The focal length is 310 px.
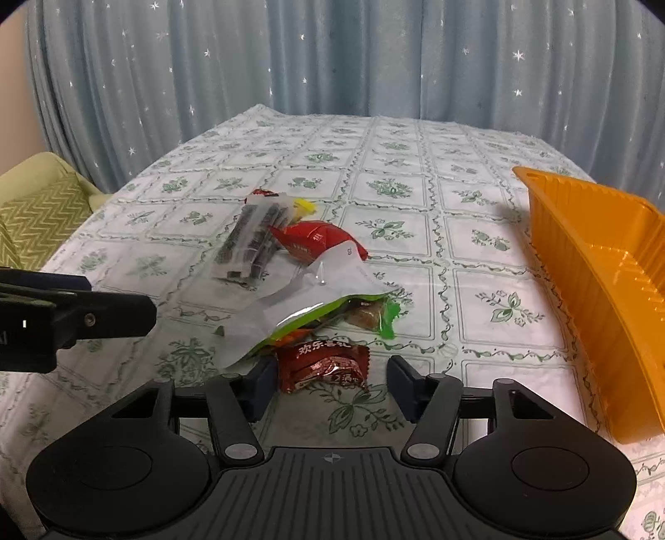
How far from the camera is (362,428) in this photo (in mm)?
142

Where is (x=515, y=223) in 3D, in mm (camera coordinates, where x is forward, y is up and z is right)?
(279, 67, 192)

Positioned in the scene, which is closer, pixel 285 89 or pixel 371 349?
pixel 371 349

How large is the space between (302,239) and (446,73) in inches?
27.32

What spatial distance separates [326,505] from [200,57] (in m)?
0.98

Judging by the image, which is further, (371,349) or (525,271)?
(525,271)

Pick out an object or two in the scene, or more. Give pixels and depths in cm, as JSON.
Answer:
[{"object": "orange tray", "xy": [590, 266], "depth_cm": 13.0}, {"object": "dark red candy", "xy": [324, 368], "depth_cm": 15.8}]

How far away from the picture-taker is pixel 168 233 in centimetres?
29.2

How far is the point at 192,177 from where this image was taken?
40.2cm

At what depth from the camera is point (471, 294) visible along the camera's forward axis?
207 millimetres

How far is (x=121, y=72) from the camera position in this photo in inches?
26.81

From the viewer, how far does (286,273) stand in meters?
0.23

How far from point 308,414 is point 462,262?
16.8cm

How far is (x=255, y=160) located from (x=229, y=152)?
0.09m

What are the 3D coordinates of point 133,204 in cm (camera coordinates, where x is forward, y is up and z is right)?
(36.1, 11.6, -27.8)

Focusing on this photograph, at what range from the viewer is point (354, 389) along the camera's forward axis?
15.9 cm

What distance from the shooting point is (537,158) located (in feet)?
1.46

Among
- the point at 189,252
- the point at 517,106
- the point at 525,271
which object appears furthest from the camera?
the point at 517,106
